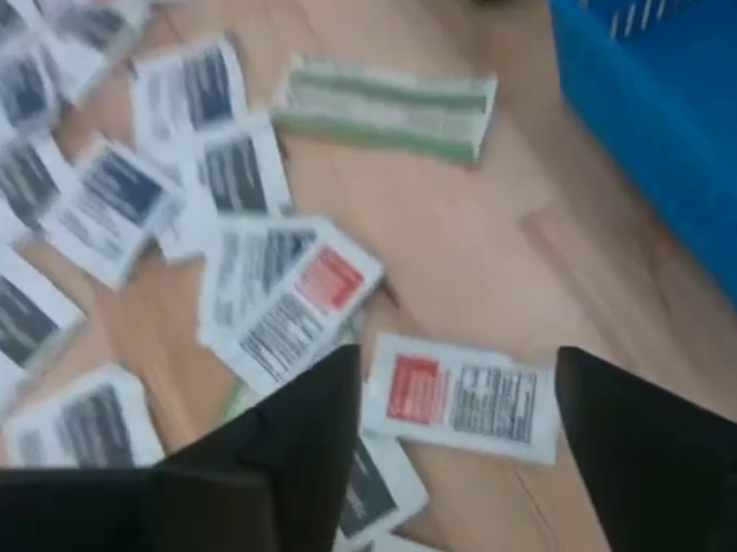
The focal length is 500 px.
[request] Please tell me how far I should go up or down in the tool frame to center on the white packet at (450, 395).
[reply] Go 3.8 centimeters down.
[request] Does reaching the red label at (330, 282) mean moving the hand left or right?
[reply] I'm going with left.
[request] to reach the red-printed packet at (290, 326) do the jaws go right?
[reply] no
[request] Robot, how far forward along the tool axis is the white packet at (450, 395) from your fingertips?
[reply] Around 4.6 centimeters forward.
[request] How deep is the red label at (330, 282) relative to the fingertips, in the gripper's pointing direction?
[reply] The red label at (330, 282): 7.3 centimeters.
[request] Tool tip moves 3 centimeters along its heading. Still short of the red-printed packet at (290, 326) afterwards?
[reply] yes
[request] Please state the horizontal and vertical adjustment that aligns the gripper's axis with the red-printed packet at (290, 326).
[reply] Shift 5.3 centimeters left and 2.2 centimeters down.
